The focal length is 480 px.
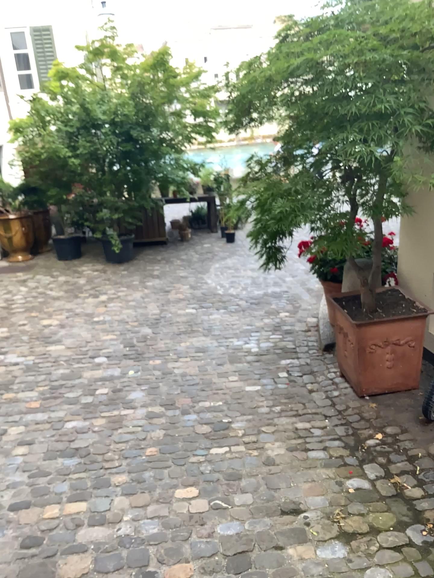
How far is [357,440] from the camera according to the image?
2.70 metres

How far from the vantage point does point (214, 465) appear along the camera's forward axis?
8.36ft

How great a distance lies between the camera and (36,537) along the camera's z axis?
82.7 inches

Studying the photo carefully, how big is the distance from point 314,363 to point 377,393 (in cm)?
69

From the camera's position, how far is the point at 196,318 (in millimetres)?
4891

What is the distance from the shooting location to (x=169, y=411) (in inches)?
123

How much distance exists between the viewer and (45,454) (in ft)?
8.88

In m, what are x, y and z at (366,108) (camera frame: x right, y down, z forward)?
(0.66, -0.77, 2.14)

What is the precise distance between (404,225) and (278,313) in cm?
169

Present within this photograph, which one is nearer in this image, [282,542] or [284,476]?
[282,542]

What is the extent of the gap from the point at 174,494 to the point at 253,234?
1.38 m

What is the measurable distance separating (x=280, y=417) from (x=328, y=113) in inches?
70.5

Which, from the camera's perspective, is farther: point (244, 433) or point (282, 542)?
point (244, 433)

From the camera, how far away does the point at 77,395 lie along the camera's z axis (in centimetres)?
339

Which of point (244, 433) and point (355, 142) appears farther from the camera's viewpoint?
point (244, 433)

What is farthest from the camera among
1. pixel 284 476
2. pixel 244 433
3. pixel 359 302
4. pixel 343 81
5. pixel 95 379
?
pixel 95 379

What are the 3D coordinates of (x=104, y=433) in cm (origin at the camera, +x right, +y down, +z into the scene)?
(-67, 90, 289)

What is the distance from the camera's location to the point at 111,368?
3.81 metres

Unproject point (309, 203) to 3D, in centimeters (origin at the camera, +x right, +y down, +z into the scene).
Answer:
(48, -41, 248)

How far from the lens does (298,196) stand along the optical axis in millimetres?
2510

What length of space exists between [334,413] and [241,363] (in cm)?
98

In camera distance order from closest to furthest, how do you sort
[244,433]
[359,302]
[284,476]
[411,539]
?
[411,539] < [284,476] < [244,433] < [359,302]

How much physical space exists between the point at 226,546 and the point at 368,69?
2.15 meters
